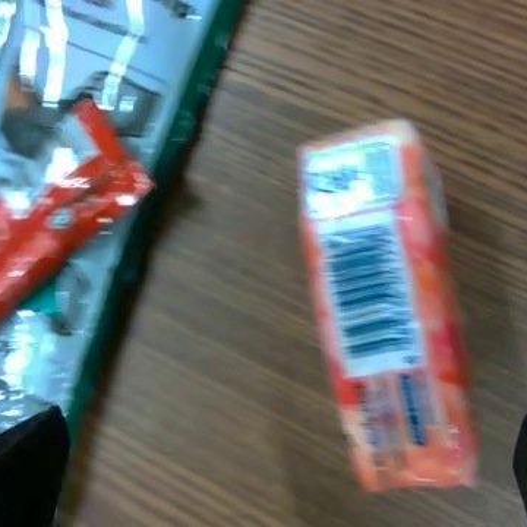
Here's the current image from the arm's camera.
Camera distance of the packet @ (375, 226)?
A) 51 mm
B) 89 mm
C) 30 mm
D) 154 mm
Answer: B)
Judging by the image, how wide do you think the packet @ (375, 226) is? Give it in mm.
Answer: 26 mm
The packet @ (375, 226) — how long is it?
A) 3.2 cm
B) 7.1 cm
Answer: B)
